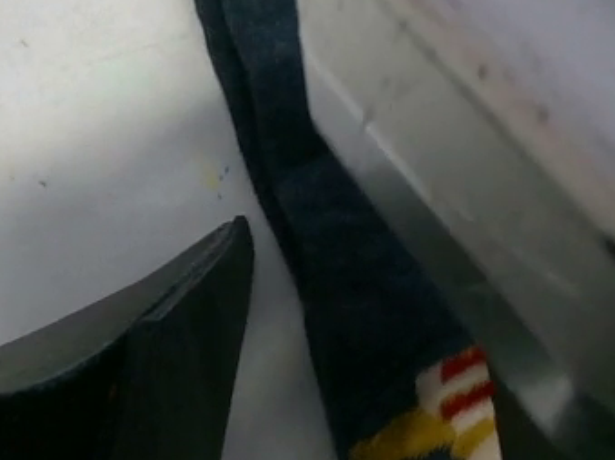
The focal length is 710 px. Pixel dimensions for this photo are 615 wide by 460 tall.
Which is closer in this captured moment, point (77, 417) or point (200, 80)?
point (77, 417)

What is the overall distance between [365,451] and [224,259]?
65 mm

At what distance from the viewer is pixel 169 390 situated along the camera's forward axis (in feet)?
0.315

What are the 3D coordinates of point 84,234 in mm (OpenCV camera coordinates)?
(-42, 0, 143)

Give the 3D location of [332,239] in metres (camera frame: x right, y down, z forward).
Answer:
(0.006, 0.002, 0.161)

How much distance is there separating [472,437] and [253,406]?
0.169 ft

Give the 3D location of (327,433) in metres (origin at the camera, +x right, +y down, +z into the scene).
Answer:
(0.005, 0.046, 0.166)

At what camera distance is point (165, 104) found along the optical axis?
0.152m

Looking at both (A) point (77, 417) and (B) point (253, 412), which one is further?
(B) point (253, 412)

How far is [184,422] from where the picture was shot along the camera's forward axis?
103mm

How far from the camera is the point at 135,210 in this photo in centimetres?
14.8

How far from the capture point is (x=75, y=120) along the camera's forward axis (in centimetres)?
14.3

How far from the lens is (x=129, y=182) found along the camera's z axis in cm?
14.8

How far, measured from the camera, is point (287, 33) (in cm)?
16.0

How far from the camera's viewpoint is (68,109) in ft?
0.467

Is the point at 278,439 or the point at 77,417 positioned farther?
the point at 278,439

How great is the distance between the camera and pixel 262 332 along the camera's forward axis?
16.0 cm

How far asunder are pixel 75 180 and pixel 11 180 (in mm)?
11

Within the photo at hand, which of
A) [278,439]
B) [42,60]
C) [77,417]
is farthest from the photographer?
[278,439]

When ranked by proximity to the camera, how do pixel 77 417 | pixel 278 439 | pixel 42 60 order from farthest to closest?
pixel 278 439 → pixel 42 60 → pixel 77 417

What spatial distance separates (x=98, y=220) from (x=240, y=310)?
34 millimetres

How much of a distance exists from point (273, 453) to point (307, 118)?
7.3cm
